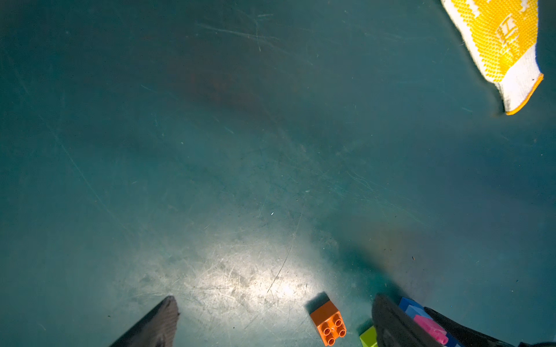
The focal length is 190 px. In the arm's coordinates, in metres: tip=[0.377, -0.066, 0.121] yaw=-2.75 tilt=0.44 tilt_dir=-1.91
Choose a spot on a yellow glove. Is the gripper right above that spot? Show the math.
Yellow glove: at (497, 25)
Going straight down, the gripper lands at: (242, 220)
Gap right in the picture ≈ 0.314 m
Gap up in the picture ≈ 0.207 m
Picture right, in the arm's axes = (cos(yaw), sin(yaw)) = (cos(-2.75), sin(-2.75)) = (-0.924, -0.382)
Picture up, in the arm's axes = (-sin(yaw), cos(yaw)) = (0.382, -0.924)
Move = gap right × picture right + gap up × picture up = 0.314 × (-0.924, -0.382) + 0.207 × (0.382, -0.924) = (-0.211, -0.311) m
New position = tip + move = (0.377, -0.066) + (-0.211, -0.311) = (0.166, -0.377) m
Length of the move = √((-0.211)² + (-0.311)²) = 0.376 m
Lined up (within 0.02 m)? 0.376 ≥ 0.02, so no
